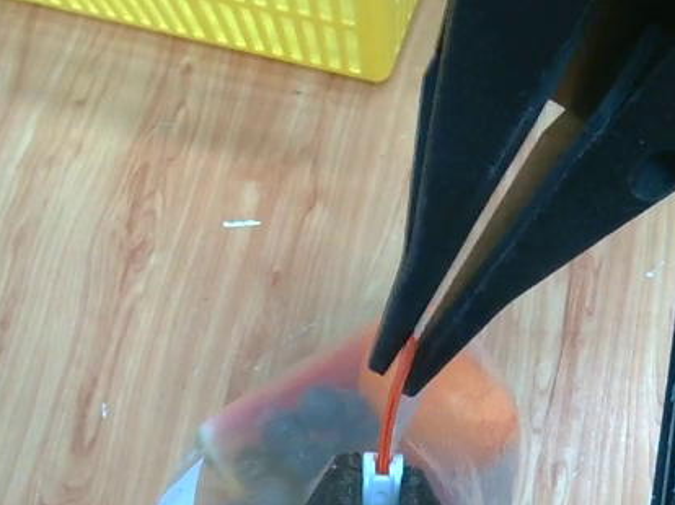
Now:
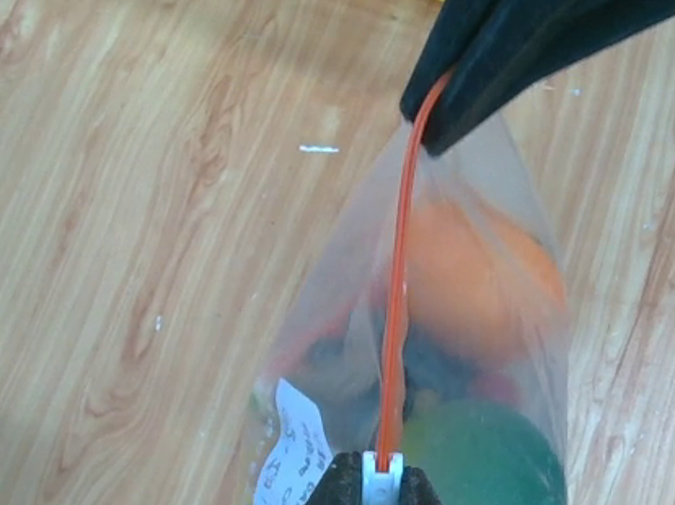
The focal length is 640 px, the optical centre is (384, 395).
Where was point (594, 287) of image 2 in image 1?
[518, 323]
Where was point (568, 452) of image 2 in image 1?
[516, 483]
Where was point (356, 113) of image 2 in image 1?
[273, 185]
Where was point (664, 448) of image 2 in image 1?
[604, 467]
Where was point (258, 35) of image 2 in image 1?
[170, 121]
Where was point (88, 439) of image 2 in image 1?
out of view
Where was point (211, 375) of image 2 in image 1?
[162, 455]
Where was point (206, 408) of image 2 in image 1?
[161, 487]
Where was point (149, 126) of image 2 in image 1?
[73, 219]
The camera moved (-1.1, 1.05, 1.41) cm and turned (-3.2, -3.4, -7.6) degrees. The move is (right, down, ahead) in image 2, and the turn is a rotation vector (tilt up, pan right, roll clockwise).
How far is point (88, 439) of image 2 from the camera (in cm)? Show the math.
Match in image 1: out of view, so can't triangulate
Depth by eye ≈ 40.3 cm
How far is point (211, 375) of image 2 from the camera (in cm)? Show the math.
Match in image 1: (162, 455)
Lens distortion: small
Corrected for the turn = (162, 455) rotated by (3.2, 3.4, 7.6) degrees = (201, 392)
Shift in y = 392 − 375 = 17 px
Pixels from centre = 392 − 395 = -3 px
Depth = (focal length × move down − pixels from centre × move ahead) ÷ shift = (640 × 1.05 − (-3) × 1.41) ÷ 17 = (672 − (-4.23)) ÷ 17 = 676.23 ÷ 17 = 39.8 cm
